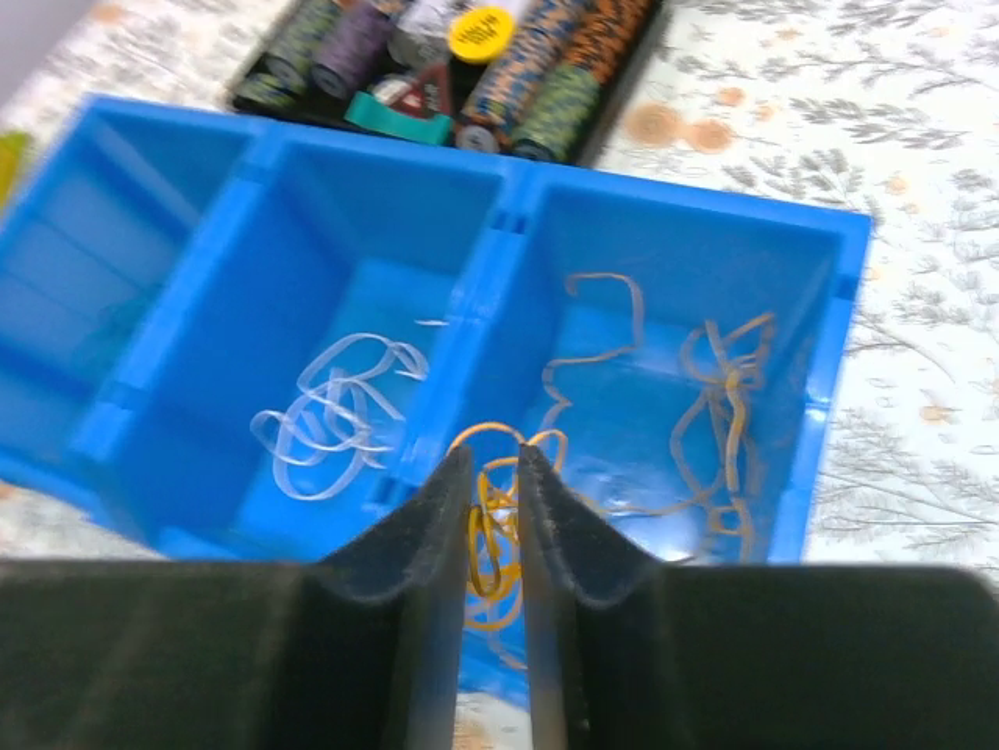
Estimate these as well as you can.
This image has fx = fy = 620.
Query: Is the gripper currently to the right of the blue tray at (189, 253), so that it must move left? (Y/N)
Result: Y
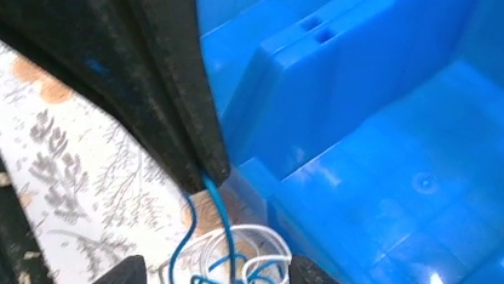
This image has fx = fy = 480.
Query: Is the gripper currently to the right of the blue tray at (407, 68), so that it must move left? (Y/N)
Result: N
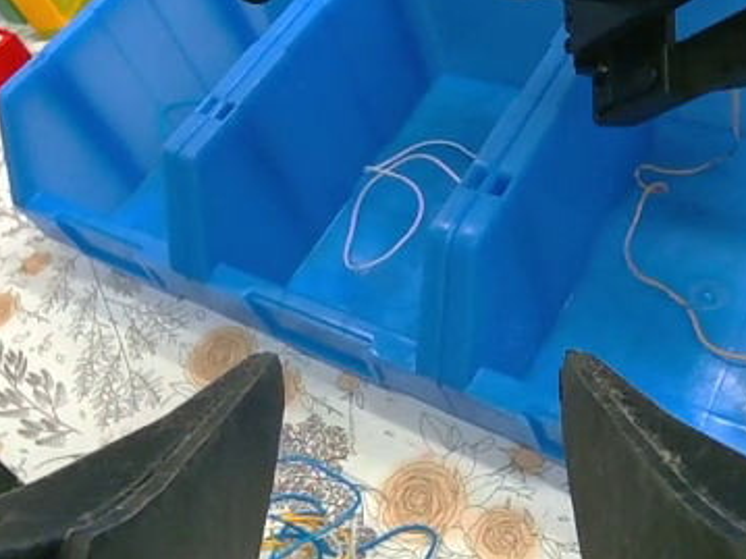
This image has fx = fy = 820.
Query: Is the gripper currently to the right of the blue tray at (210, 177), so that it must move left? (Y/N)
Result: Y
